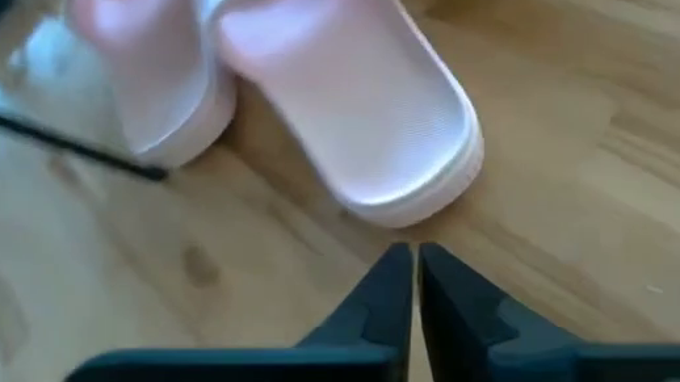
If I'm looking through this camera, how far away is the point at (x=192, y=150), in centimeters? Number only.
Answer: 28.1
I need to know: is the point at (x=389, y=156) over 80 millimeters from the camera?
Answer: yep
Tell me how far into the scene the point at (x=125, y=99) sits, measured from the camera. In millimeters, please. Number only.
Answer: 302
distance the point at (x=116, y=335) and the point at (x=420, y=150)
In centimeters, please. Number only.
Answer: 22.6
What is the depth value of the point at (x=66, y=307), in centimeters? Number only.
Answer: 30.8
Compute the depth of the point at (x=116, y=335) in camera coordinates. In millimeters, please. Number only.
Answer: 279
